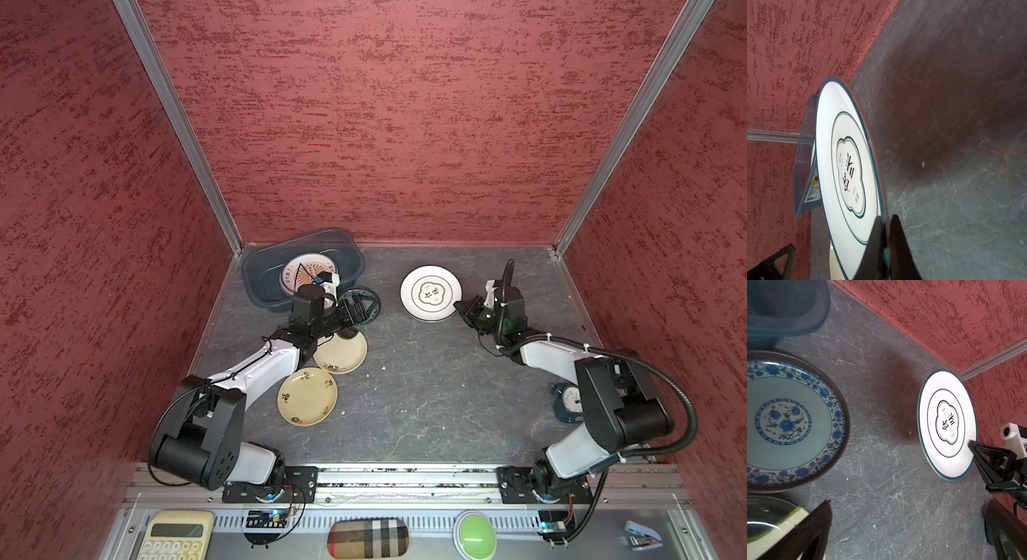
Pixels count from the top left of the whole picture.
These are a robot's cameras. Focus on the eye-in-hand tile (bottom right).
what correction lines the end effector up with the round teal-patterned plate @ x=766, y=423? horizontal and vertical
(A) 15.8cm to the left, 0.5cm up (B) 15.8cm to the right, 0.5cm up
A

Could you estimate how far the round teal-patterned plate @ x=766, y=423 is from the camera?
(A) 17.6cm (B) 63.4cm (C) 33.4cm
A

